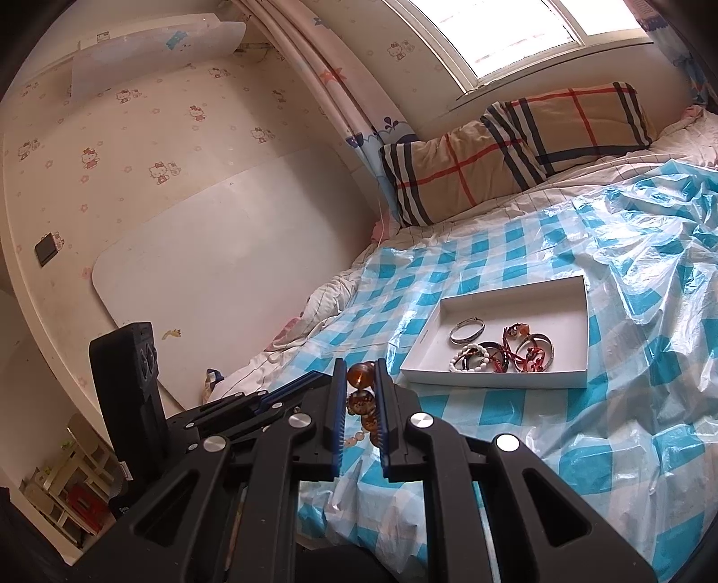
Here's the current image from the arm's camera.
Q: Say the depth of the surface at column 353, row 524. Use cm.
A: The estimated depth of the surface at column 353, row 524 from the camera is 24.1cm.
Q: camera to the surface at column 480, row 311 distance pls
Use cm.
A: In this image, the depth of the surface at column 480, row 311 is roughly 47.7cm.
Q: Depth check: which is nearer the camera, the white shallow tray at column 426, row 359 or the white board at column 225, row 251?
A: Measured from the camera, the closer of the white shallow tray at column 426, row 359 and the white board at column 225, row 251 is the white shallow tray.
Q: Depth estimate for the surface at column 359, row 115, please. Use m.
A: The estimated depth of the surface at column 359, row 115 from the camera is 1.043m.
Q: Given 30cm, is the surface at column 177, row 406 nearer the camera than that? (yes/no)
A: no
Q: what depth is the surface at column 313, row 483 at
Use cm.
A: The z-distance from the camera to the surface at column 313, row 483 is 33.8cm.
